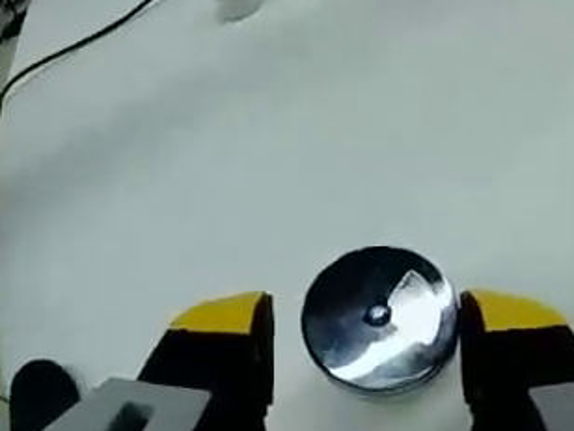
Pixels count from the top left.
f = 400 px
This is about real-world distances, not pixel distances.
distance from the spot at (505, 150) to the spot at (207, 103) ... 0.225 meters
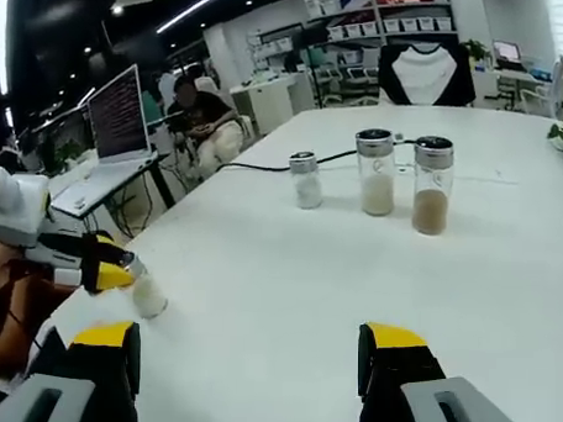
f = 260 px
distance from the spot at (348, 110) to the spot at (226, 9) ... 5.203 meters
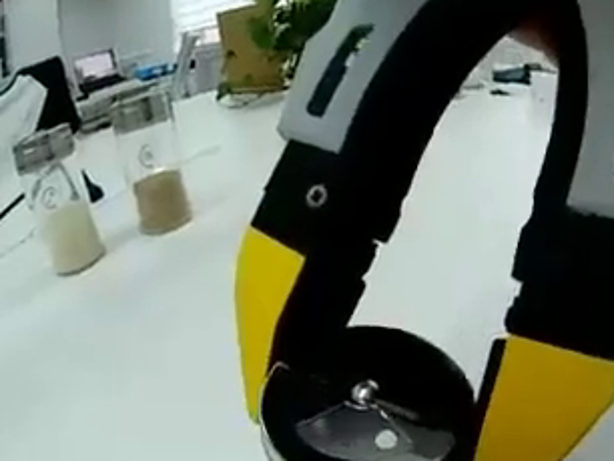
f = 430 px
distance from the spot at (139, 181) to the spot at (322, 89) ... 0.295 meters
